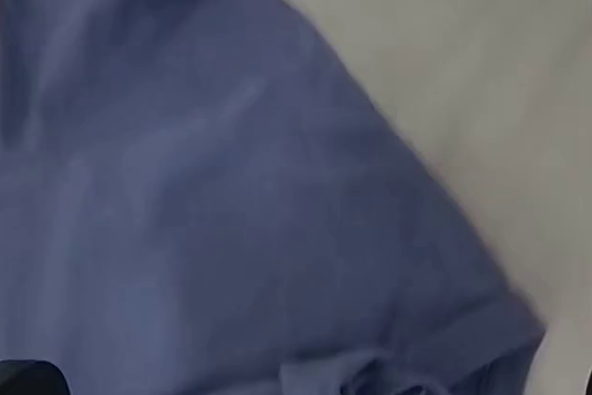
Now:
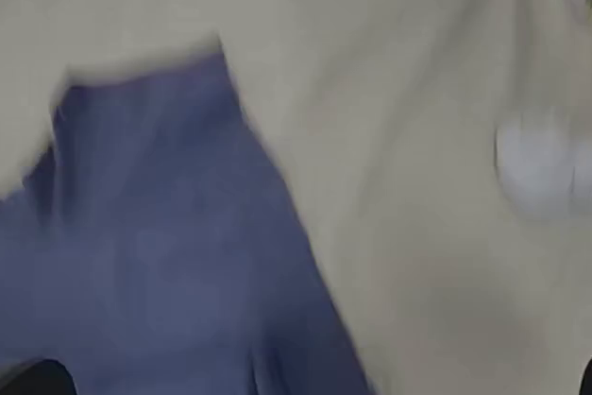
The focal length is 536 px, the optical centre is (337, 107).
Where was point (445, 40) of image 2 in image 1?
out of view
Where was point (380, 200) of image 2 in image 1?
out of view
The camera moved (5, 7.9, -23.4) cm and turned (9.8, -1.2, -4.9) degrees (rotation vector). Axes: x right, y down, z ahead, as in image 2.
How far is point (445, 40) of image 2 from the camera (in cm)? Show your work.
In image 1: out of view, so can't triangulate
Depth ~ 46.0 cm
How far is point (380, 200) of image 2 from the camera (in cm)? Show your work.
In image 1: out of view, so can't triangulate
Depth ~ 35.7 cm
